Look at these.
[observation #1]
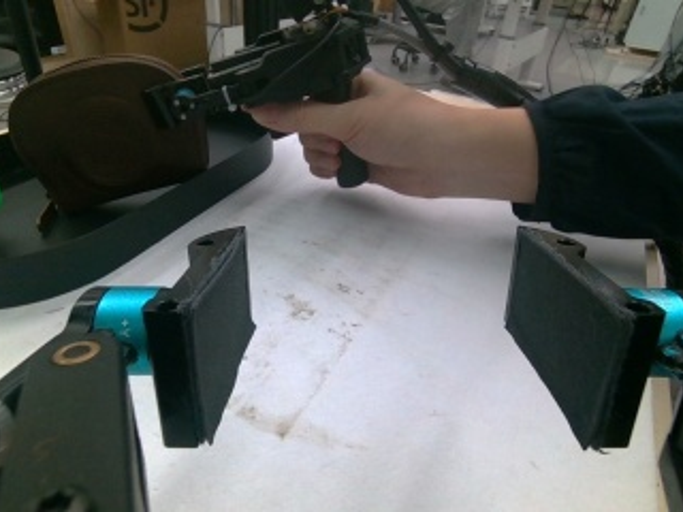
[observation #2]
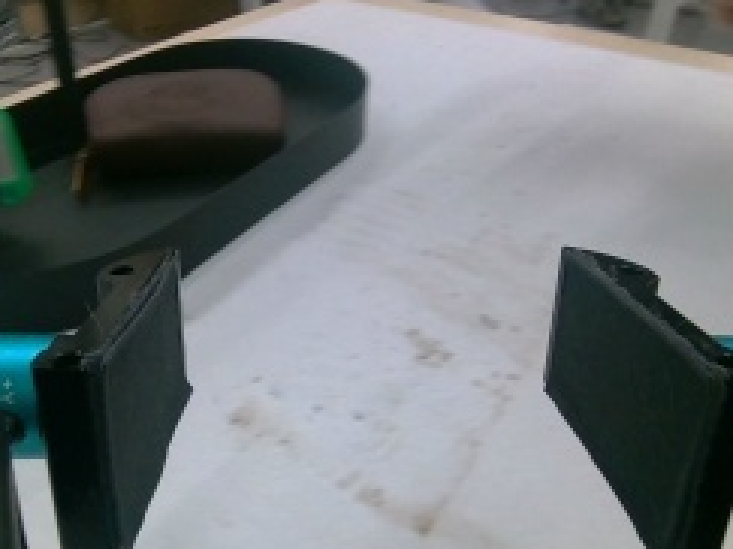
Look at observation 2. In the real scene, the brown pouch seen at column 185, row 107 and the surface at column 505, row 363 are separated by 22 cm, point to point.
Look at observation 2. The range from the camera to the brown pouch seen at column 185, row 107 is 35 cm.
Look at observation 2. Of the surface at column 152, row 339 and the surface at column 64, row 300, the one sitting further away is the surface at column 64, row 300.
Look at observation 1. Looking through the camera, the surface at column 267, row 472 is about 18 cm away.
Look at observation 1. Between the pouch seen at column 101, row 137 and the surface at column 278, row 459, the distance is 22 cm.
